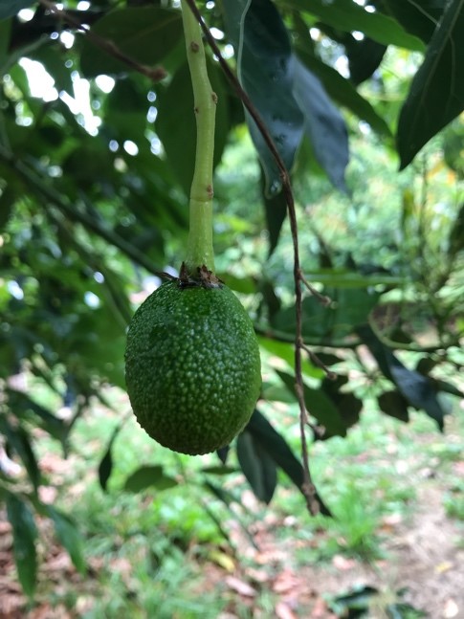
Q1. the green avocado fruit near (192, 366) how wide
A1. Approx. 0.063 m

Q2. Length of the straight line joining the green avocado fruit near (192, 366) and the leaf near (321, 123)?
A2. Approx. 0.304 m

Q3. Out of the green avocado fruit near (192, 366) and the leaf near (321, 123), which one is the farther away?
A3. The leaf

